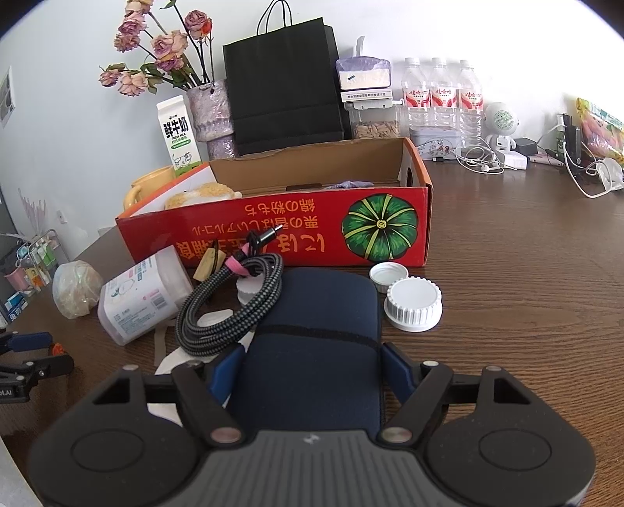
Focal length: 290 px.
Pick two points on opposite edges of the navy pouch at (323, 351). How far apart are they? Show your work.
Real size ≈ 6.0 cm
Endpoints: (248, 349), (378, 353)
Size in the image = sqrt((378 - 248)^2 + (353 - 349)^2) = 130 px
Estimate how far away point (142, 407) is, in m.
0.061
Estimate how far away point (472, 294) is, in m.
0.196
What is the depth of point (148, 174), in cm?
51.5
